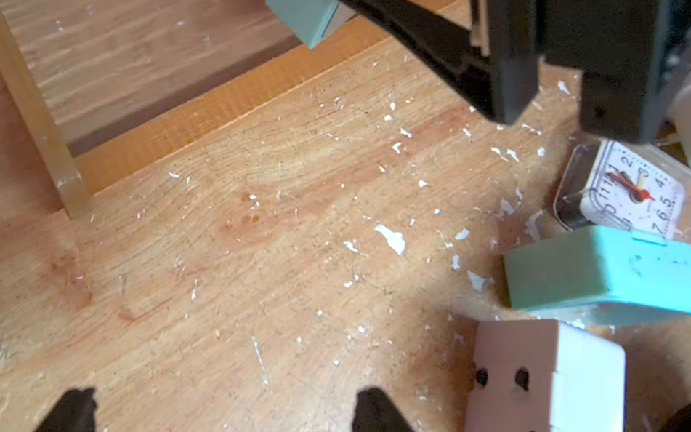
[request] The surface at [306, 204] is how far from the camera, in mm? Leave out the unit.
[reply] 263
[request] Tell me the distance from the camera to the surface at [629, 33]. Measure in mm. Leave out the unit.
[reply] 117
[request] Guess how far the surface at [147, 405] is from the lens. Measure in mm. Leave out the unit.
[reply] 212
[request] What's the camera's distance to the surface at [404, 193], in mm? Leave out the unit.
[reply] 291
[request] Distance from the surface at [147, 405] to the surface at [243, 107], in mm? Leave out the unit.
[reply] 133
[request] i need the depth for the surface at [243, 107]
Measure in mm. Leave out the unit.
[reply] 228
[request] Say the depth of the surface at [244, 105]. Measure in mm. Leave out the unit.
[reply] 228
